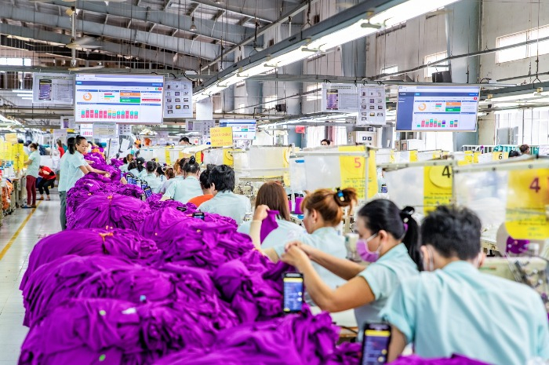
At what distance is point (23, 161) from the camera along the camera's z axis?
1709 centimetres

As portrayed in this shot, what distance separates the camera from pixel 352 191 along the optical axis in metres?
3.93

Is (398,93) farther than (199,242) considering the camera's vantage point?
Yes

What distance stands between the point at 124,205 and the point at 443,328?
3801 millimetres

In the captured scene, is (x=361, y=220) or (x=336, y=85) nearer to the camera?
(x=361, y=220)

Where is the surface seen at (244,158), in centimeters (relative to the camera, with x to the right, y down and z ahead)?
(-41, -32, 894)

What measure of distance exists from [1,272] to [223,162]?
10.8 feet

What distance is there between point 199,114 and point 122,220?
2145 cm

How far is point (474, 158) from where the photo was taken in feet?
34.4

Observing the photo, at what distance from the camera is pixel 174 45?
934 inches

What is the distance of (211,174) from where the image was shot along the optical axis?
6211mm

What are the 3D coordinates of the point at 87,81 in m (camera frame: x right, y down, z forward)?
(-3.09, -1.67, 10.85)

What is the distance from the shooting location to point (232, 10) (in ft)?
53.2

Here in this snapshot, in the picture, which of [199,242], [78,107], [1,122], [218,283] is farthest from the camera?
[1,122]

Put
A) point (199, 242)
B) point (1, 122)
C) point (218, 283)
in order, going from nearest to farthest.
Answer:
point (218, 283)
point (199, 242)
point (1, 122)

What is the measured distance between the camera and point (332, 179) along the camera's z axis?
486 centimetres

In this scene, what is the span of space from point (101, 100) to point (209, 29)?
9819mm

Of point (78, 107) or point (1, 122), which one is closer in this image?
point (78, 107)

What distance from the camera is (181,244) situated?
121 inches

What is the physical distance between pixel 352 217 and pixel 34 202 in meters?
11.5

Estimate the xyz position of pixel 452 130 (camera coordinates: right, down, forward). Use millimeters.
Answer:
(3065, -889, 11297)

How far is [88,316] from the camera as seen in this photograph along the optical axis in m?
2.19

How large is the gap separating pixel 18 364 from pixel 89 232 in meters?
1.31
